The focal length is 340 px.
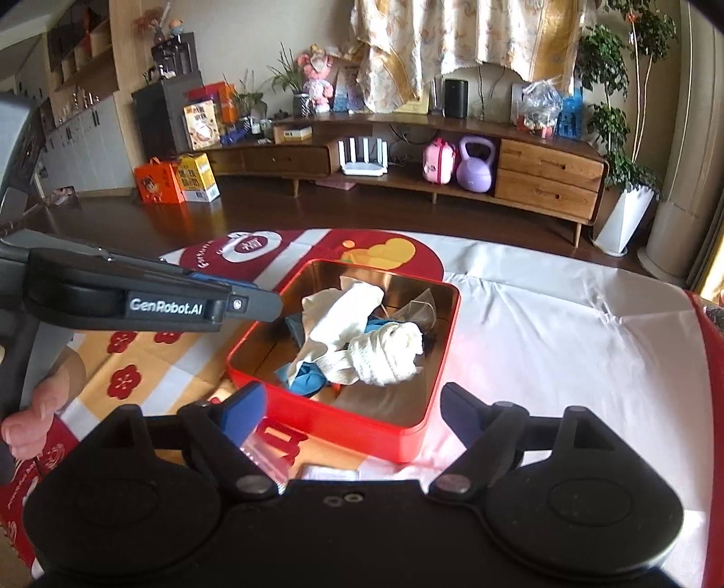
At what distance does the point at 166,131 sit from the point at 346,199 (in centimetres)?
139.2

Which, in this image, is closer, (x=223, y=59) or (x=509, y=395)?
(x=509, y=395)

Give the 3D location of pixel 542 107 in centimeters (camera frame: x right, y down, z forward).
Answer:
(83.1, -88.9, 112.8)

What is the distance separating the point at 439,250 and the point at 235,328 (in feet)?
1.048

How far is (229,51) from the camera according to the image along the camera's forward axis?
5.361 feet

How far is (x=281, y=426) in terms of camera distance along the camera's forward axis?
0.293 metres

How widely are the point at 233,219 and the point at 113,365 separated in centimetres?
153.3

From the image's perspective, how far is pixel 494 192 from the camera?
1410 mm

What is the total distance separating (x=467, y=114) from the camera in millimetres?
1457

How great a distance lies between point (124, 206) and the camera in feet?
7.236

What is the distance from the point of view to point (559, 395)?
11.70 inches

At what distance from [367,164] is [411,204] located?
320 mm

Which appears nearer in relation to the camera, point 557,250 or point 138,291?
point 138,291

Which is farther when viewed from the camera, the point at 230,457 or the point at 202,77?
the point at 202,77

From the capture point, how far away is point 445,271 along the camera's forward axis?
1.523 feet

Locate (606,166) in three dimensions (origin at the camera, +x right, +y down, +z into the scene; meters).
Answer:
(1.086, -0.614, 1.063)

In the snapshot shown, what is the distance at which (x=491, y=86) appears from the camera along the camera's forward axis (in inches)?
52.75

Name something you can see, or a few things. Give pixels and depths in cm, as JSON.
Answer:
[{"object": "blue cloth", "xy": [307, 377], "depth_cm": 31.4}, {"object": "cream cloth", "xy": [337, 316], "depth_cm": 30.9}, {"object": "wooden TV cabinet", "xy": [542, 176], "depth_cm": 124.0}, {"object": "red tin box", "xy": [398, 441], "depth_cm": 23.4}, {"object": "white knitted towel", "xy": [387, 350], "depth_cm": 27.4}]
